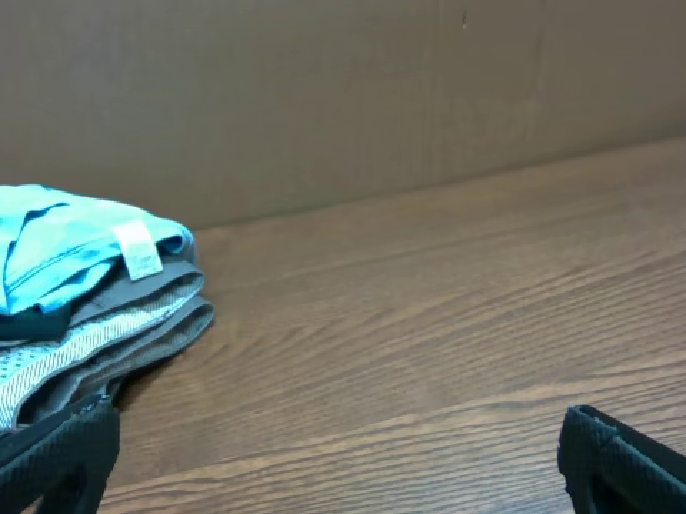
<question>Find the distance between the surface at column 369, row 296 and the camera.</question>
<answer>It's about 43.1 cm away.</answer>
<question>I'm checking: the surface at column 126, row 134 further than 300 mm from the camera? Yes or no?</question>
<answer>yes</answer>
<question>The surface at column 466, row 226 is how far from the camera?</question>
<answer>Roughly 52.4 cm.</answer>
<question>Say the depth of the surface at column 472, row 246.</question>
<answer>Around 48.4 cm.</answer>
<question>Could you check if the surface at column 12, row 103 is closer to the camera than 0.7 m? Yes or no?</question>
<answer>yes</answer>
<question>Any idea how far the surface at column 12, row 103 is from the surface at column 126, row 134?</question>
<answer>My estimate is 11.6 cm.</answer>
